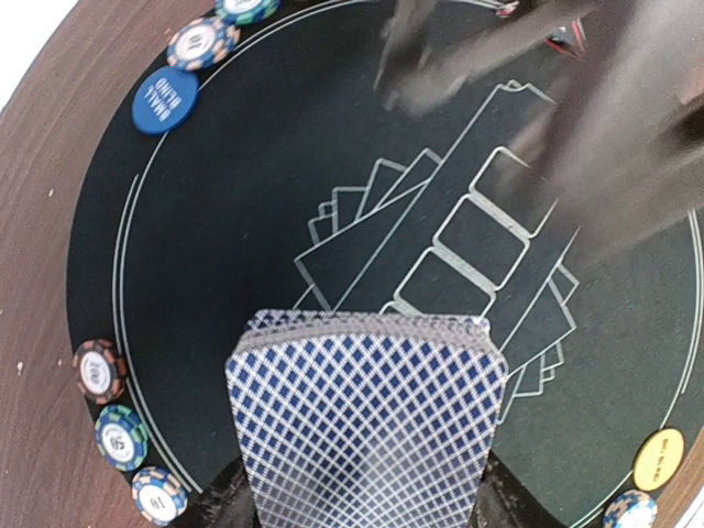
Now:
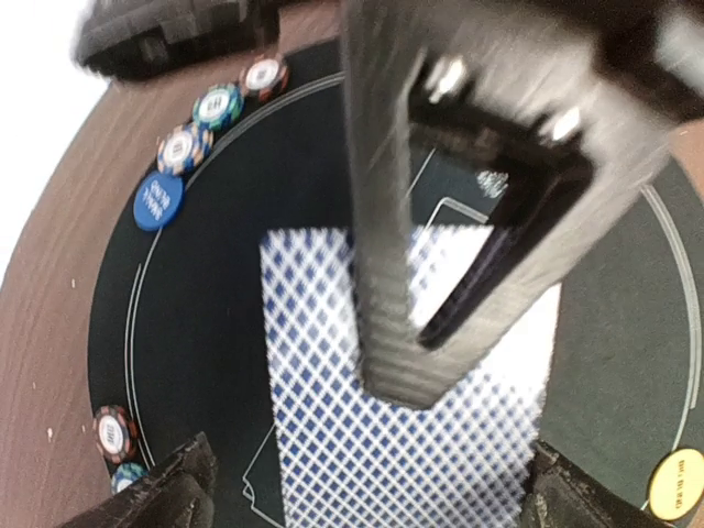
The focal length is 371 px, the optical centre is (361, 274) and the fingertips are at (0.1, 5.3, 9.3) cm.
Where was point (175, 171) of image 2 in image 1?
[190, 67]
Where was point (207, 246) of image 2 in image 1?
[224, 159]
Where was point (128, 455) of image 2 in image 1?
[115, 397]
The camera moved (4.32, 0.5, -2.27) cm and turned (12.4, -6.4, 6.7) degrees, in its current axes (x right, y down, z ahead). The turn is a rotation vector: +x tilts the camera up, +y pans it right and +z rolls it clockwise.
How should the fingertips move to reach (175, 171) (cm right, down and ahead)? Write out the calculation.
Same point in image 1: (190, 67)
Lens distortion: too large to triangulate
Estimated depth ≈ 24.4 cm
Right of the camera ≈ -13.8 cm
Down from the camera ≈ -7.7 cm
Offset = (right, down, depth) − fingertips = (-13.8, -7.7, 24.4) − (0.1, 5.3, 9.3) = (-13.9, -13.0, 15.1) cm
If I closed now, would that point be between the fingertips? no
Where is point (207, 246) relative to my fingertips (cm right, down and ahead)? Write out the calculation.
Same point in image 1: (224, 159)
Lens distortion: significant, but it mostly cancels in the depth
With the camera's turn undone = (224, 159) rotated by (-12.4, 6.4, -6.7) degrees = (267, 258)
Shift in x = 267 − 207 = 60 px
Pixels from centre = 267 − 361 = -94 px
Depth = (focal length × move right − pixels from centre × move ahead) ÷ shift = (371 × 4.32 − (-94) × (-2.27)) ÷ 60 = (1602.72 − 213.38) ÷ 60 = 1389.34 ÷ 60 = 23.2 cm
Right of the camera ≈ -10.3 cm
Down from the camera ≈ -1.9 cm
Offset = (right, down, depth) − fingertips = (-10.3, -1.9, 23.2) − (0.1, 5.3, 9.3) = (-10.4, -7.2, 13.9) cm
If I closed now, would that point be between the fingertips? no
